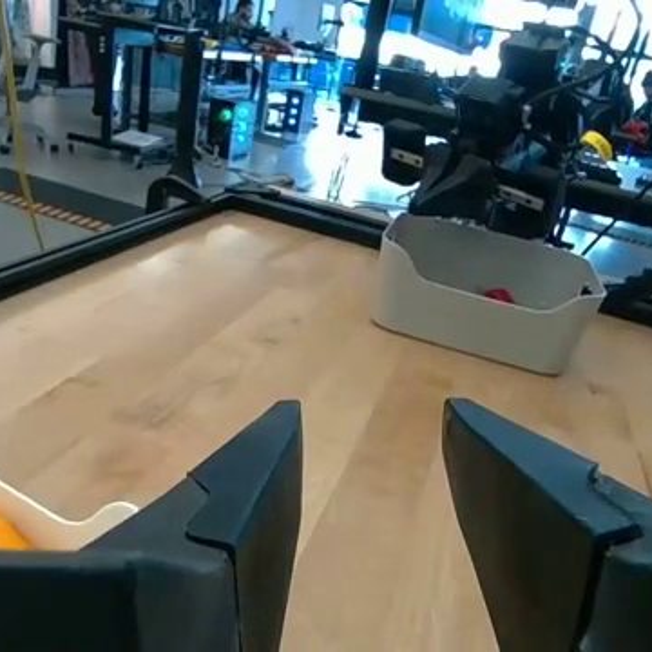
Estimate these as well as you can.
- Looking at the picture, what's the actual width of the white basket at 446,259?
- approx. 17.7 cm
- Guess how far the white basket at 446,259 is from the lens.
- approx. 60.8 cm
